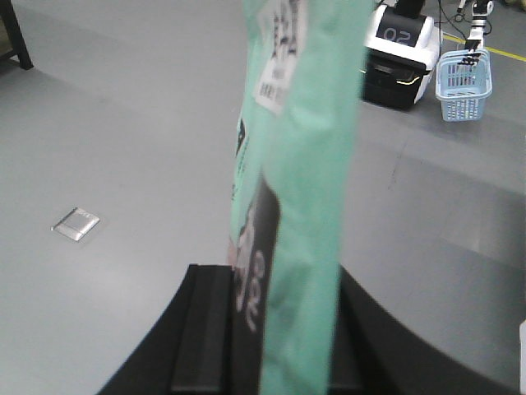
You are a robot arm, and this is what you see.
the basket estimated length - 0.32 m
